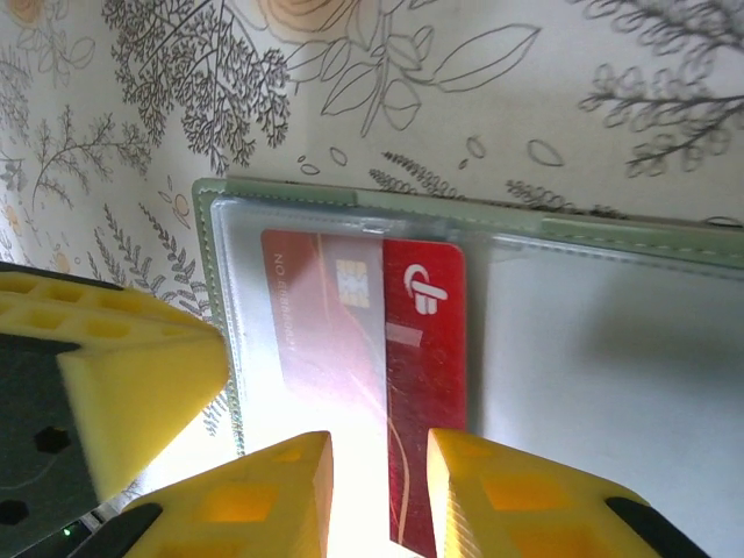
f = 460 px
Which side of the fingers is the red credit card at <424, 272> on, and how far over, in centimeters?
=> right by 0.9cm
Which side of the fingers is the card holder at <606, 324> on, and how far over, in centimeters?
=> right by 3.8cm
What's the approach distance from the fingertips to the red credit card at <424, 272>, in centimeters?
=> about 1.3cm
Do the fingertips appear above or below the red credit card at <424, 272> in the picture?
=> below
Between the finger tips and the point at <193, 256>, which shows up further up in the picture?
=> the point at <193, 256>
